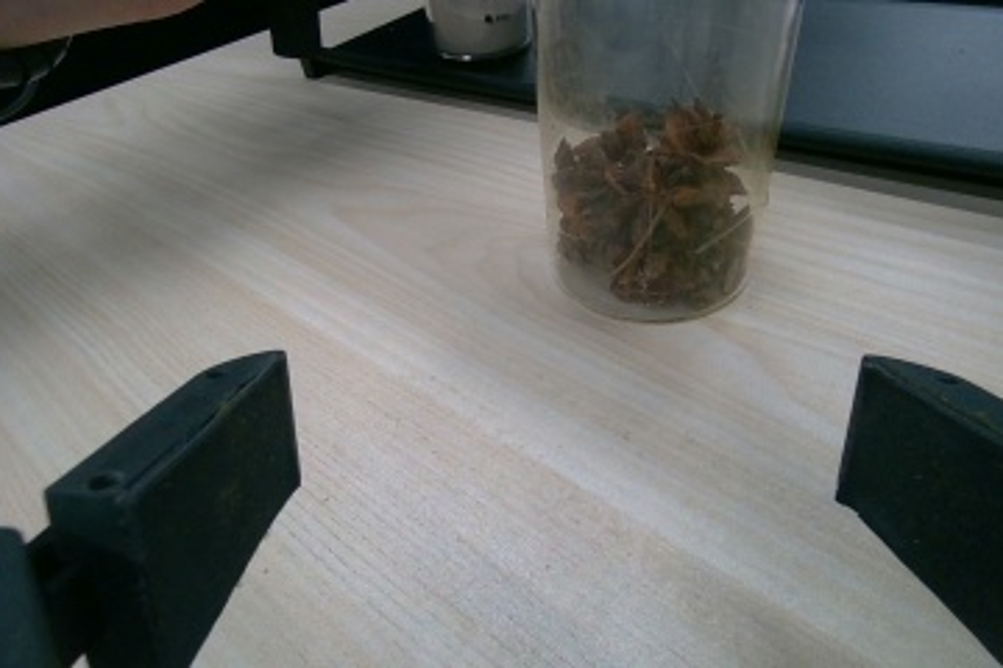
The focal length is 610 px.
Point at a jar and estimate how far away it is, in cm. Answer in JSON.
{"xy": [664, 70], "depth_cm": 14.0}
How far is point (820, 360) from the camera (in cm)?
16.4
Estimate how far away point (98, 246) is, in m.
0.25
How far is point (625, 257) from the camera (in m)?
0.17
